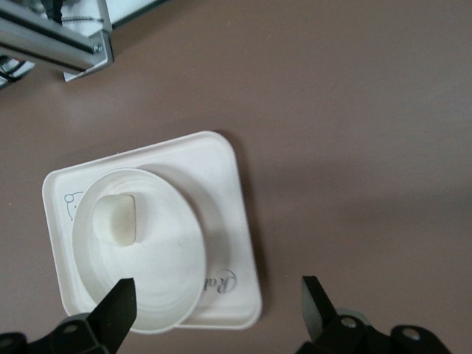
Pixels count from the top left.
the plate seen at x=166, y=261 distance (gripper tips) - 200 millimeters.
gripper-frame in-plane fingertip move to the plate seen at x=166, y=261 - Left by 74 millimeters, down by 62 millimeters.
